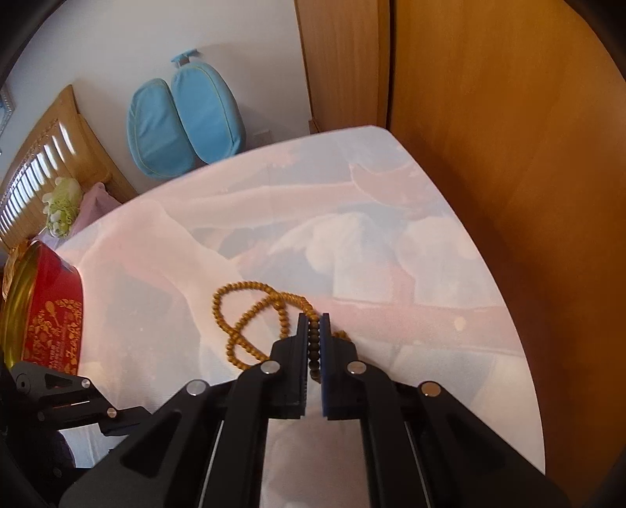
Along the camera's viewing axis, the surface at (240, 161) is 275 millimetres out.
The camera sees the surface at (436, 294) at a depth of 168 millimetres.
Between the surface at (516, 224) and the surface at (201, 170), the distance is 376 millimetres.
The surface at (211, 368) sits 157 millimetres from the camera.
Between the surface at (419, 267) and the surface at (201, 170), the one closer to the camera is the surface at (419, 267).
